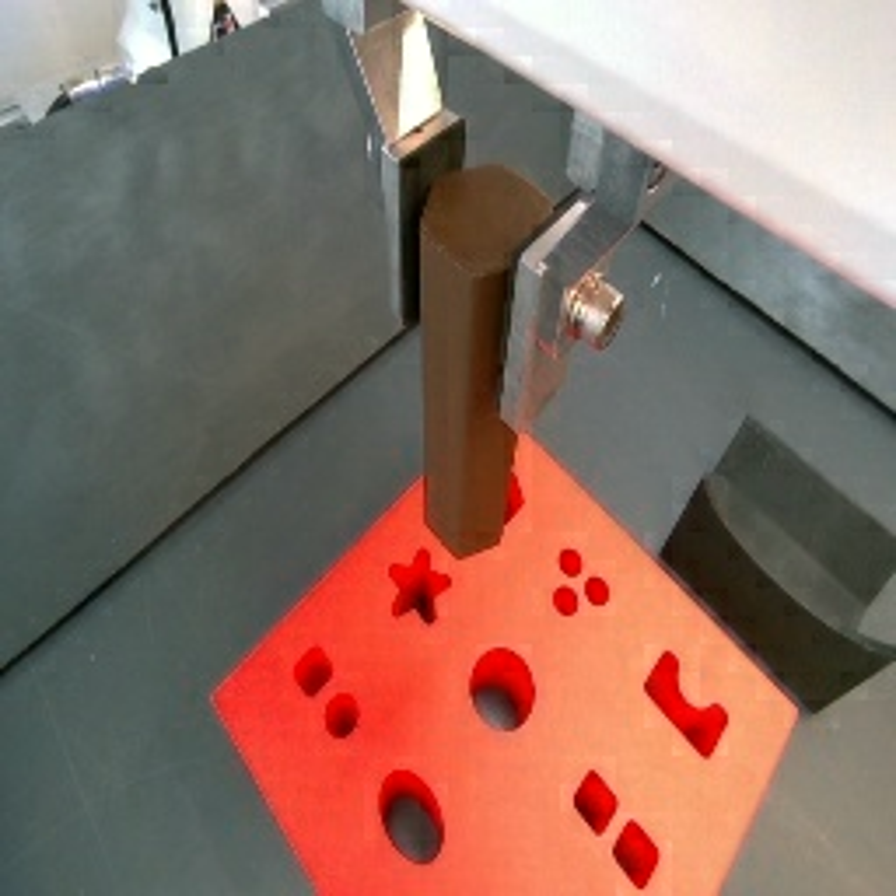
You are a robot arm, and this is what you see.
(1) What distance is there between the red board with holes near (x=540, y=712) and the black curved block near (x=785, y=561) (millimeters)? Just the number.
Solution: 220
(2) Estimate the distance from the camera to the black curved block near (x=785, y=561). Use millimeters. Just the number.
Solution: 389
